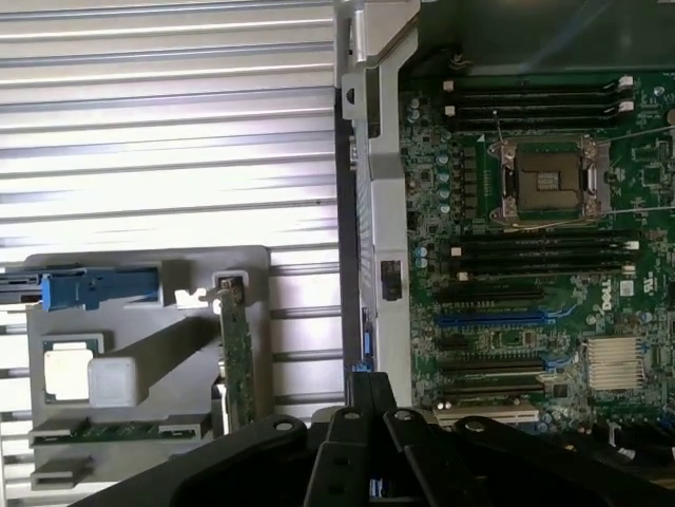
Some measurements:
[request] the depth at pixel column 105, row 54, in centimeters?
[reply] Estimated at 36.8 centimeters.
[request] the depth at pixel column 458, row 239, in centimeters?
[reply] Estimated at 34.8 centimeters.
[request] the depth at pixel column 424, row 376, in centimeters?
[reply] Estimated at 35.7 centimeters.
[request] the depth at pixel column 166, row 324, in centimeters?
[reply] Estimated at 37.1 centimeters.
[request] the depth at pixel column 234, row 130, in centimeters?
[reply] Estimated at 37.2 centimeters.
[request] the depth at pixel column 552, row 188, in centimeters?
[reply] Estimated at 35.1 centimeters.
